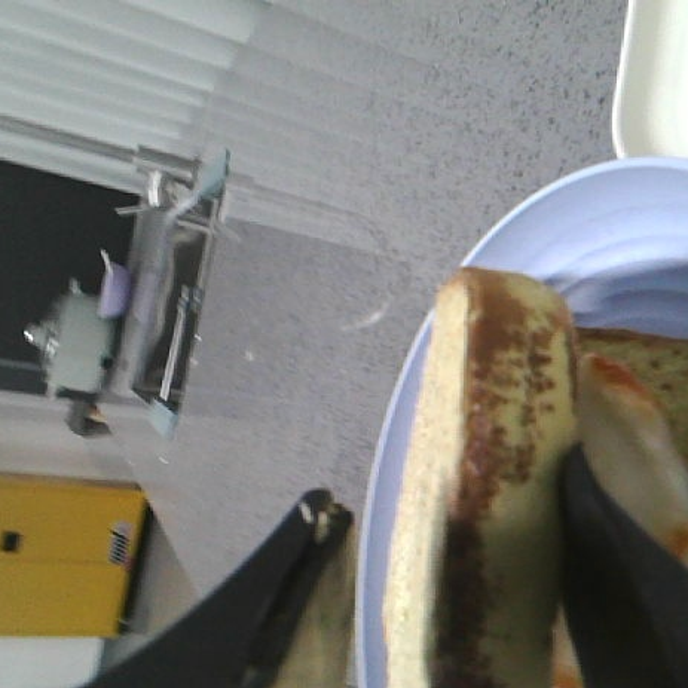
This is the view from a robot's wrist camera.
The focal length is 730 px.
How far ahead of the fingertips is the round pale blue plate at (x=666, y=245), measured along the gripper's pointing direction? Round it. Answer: 10 centimeters
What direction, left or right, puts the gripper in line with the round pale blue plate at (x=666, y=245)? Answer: Right
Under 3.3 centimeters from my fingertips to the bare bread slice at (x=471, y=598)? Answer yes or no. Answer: Yes
